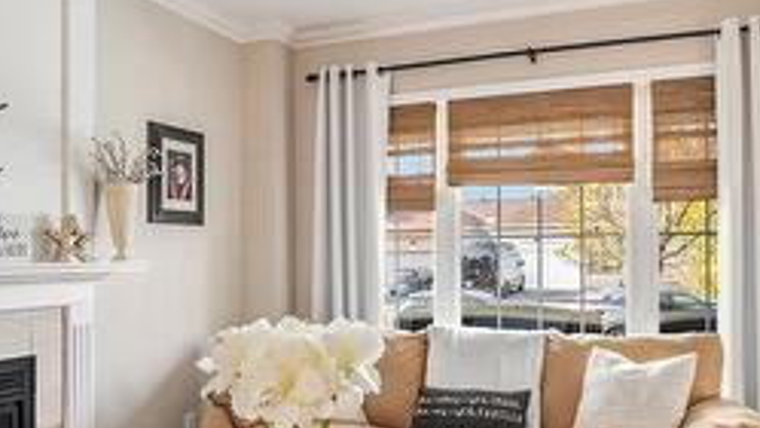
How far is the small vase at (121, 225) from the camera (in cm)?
326.4
